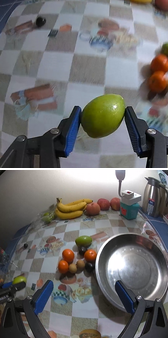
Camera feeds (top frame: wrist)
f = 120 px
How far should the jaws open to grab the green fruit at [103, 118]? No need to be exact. 4 cm.
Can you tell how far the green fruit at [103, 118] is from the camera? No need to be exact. 10 cm.
